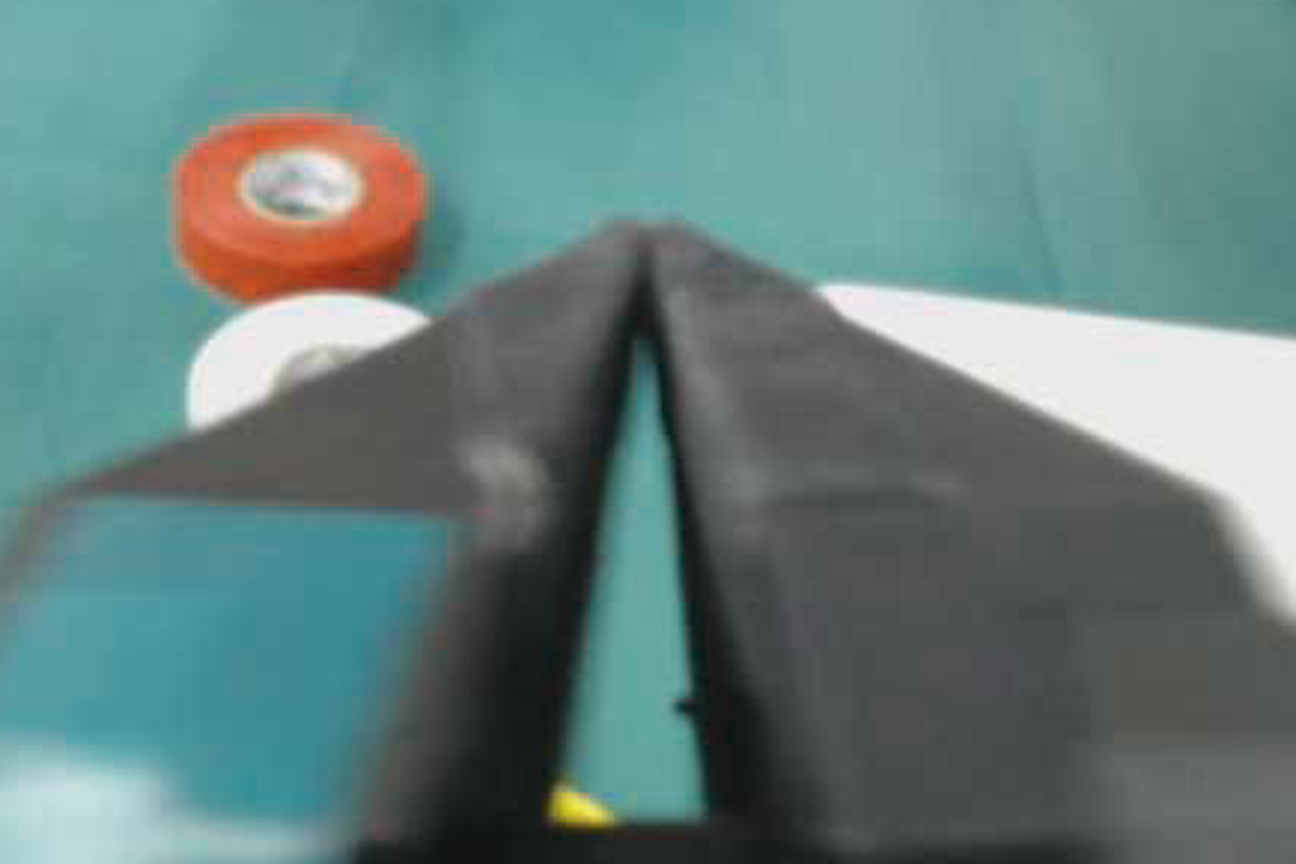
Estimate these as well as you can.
<question>Can you estimate how wide the red roll actually is?</question>
<answer>about 7.1cm</answer>
